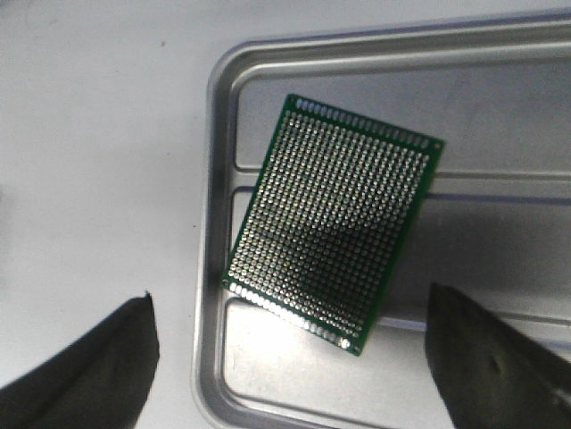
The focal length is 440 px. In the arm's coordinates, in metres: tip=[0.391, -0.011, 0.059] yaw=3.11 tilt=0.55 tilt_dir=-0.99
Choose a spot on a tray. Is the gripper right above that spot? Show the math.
Tray: pixel (486, 88)
Going straight down, the gripper lands at: (336, 300)
Offset right in the picture ≈ 0.054 m
Offset up in the picture ≈ 0.071 m
Picture right, in the arm's axes = (cos(yaw), sin(yaw)) = (cos(3.11), sin(3.11)) = (-1.000, 0.032)
Picture up, in the arm's axes = (-sin(yaw), cos(yaw)) = (-0.032, -1.000)
Move = offset right × picture right + offset up × picture up = 0.054 × (-1.000, 0.032) + 0.071 × (-0.032, -1.000) = (-0.056, -0.069) m
New position = tip + move = (0.391, -0.011) + (-0.056, -0.069) = (0.335, -0.080) m
Distance to move = √((-0.056)² + (-0.069)²) = 0.089 m
Lined up (within 0.02 m)? 0.089 ≥ 0.02, so no
